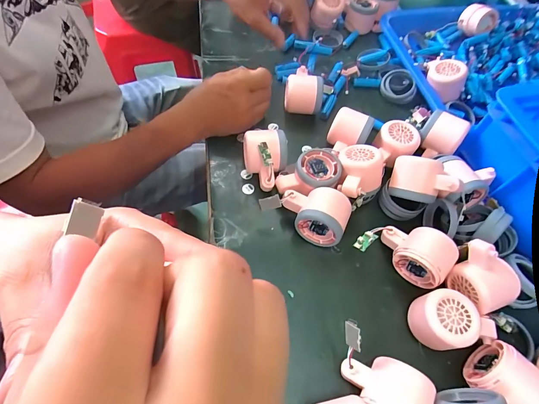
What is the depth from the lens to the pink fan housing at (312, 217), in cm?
38.2
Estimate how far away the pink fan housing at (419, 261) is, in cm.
37.0
